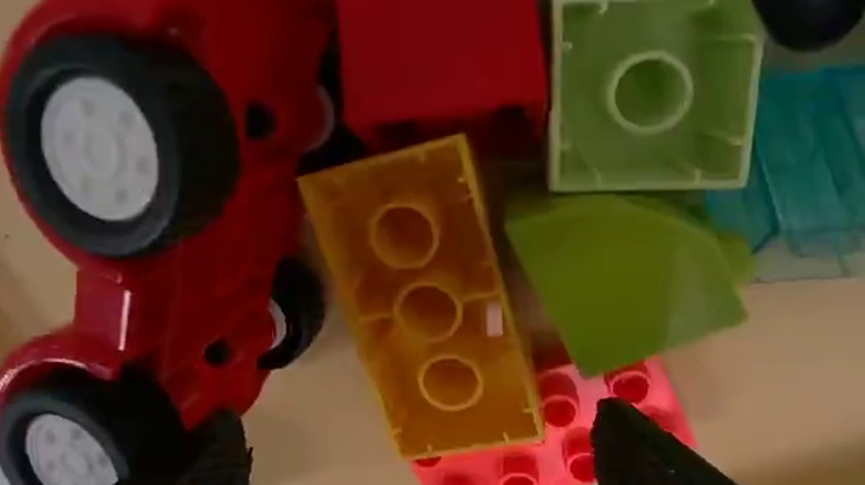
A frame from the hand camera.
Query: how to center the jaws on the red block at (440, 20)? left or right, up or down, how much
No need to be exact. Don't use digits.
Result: three millimetres right, sixty-three millimetres up
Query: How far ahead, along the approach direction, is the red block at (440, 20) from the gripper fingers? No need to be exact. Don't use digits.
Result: twenty-six millimetres
